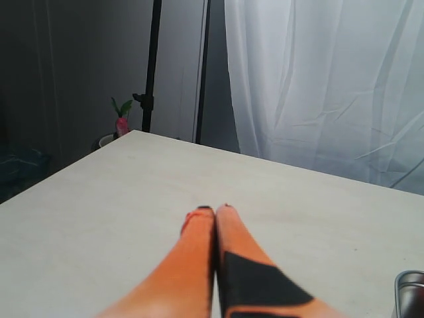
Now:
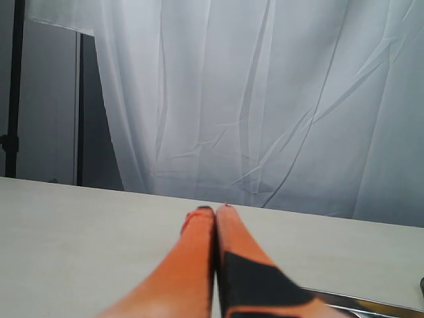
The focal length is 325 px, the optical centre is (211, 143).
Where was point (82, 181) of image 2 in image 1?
[200, 142]
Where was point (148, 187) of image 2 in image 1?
[264, 152]
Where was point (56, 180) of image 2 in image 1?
[178, 138]
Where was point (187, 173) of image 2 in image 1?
[306, 142]
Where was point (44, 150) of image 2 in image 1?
[170, 110]
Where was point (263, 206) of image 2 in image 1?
[392, 186]
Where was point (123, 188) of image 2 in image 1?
[239, 150]
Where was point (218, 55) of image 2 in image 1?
[357, 14]
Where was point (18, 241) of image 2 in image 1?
[157, 188]
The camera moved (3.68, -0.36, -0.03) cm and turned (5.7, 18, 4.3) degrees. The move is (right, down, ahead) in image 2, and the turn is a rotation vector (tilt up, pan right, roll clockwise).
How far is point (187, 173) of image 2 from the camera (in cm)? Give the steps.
In image 1: (306, 142)
Lens distortion: small
Without the rotation = (306, 142) rotated by (-5.7, -18, -4.3) degrees = (202, 171)
Shift in x = 202 − 187 = 15 px
Pixels from centre = 202 − 211 = -9 px
Depth = (focal length × move right − pixels from centre × move ahead) / shift = (325 × 3.68 − (-9) × (-0.03)) / 15 = (1196 − 0.27) / 15 = 1195.73 / 15 = 79.7 cm
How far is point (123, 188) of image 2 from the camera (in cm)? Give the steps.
In image 1: (239, 150)
Lens distortion: small
Without the rotation = (239, 150) rotated by (-5.7, -18, -4.3) degrees = (137, 185)
Shift in x = 137 − 123 = 14 px
Pixels from centre = 137 − 211 = -74 px
Depth = (focal length × move right − pixels from centre × move ahead) / shift = (325 × 3.68 − (-74) × (-0.03)) / 14 = (1196 − 2.22) / 14 = 1193.78 / 14 = 85.3 cm
